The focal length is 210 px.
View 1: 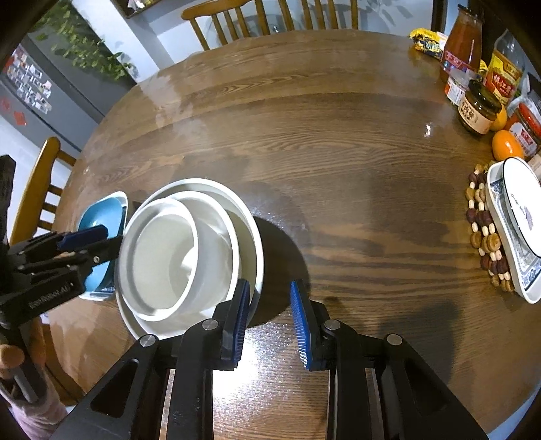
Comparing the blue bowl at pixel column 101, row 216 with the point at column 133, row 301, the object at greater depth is the blue bowl at pixel column 101, row 216.
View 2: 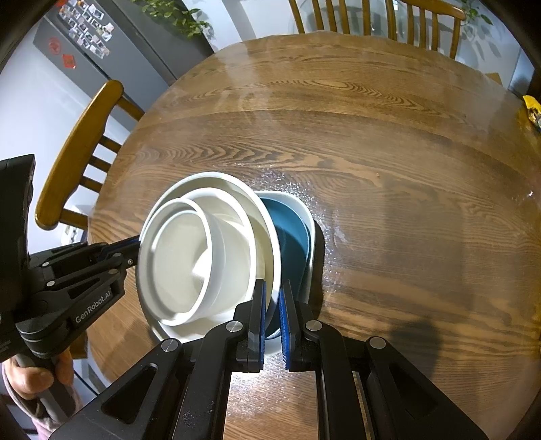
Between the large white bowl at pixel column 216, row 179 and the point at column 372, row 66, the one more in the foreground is the large white bowl at pixel column 216, row 179.
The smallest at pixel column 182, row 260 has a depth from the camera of 14.9 centimetres.
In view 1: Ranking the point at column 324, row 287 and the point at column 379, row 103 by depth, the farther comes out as the point at column 379, row 103.
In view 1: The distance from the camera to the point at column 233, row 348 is 6.8 centimetres.
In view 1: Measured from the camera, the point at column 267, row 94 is 24.5 centimetres away.
